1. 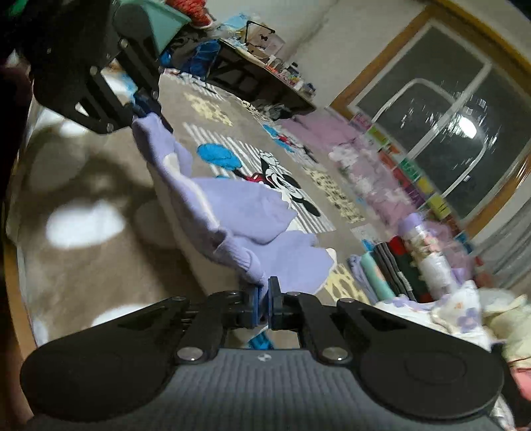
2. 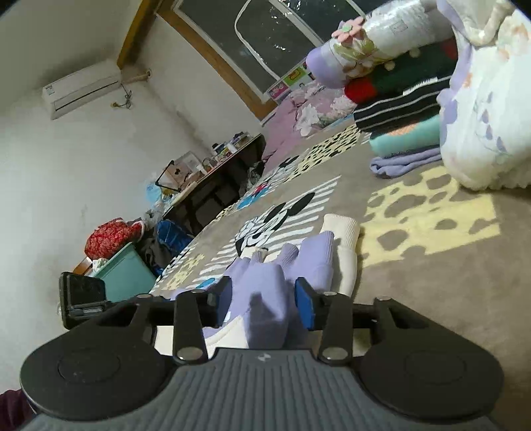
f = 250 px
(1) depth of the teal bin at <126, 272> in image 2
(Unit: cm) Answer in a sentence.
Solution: From the lens, the teal bin at <126, 272> in image 2 is about 120.0 cm away.
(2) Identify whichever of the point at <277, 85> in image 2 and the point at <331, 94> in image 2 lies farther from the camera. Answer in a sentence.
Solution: Comparing the point at <277, 85> in image 2 with the point at <331, 94> in image 2, the object at greater depth is the point at <277, 85> in image 2.
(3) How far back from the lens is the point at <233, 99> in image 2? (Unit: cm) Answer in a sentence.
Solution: The point at <233, 99> in image 2 is at a depth of 183.1 cm.
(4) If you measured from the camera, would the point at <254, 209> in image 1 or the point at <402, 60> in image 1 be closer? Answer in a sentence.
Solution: In the depth comparison of the point at <254, 209> in image 1 and the point at <402, 60> in image 1, the closer one is the point at <254, 209> in image 1.
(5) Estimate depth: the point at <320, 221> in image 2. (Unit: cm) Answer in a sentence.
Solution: The point at <320, 221> in image 2 is at a depth of 32.1 cm.
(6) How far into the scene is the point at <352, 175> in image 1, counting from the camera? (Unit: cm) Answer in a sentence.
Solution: From the lens, the point at <352, 175> in image 1 is about 138.3 cm away.
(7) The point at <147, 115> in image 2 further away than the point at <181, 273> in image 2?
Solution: Yes
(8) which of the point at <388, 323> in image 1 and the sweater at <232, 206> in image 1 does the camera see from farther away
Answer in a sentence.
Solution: Comparing the sweater at <232, 206> in image 1 and the point at <388, 323> in image 1, the more distant object is the sweater at <232, 206> in image 1.
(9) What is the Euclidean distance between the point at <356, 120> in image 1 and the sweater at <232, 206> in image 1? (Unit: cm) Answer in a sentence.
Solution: The 3D distance between the point at <356, 120> in image 1 and the sweater at <232, 206> in image 1 comes to 175.4 cm.
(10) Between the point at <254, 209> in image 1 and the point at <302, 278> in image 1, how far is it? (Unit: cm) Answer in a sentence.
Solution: Taking depth into account, the point at <302, 278> in image 1 and the point at <254, 209> in image 1 are 11.9 cm apart.
